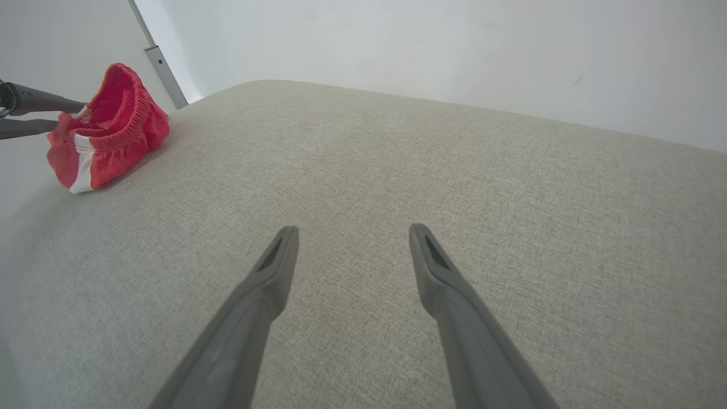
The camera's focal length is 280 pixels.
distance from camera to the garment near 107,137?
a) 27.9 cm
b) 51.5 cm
a
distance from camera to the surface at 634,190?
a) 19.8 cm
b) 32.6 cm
a
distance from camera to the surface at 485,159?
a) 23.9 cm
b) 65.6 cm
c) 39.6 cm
a
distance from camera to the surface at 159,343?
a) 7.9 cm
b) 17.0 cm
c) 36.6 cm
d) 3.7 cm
b
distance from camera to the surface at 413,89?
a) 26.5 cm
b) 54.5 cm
b
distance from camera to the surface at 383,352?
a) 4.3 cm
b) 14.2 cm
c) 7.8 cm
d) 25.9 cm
b
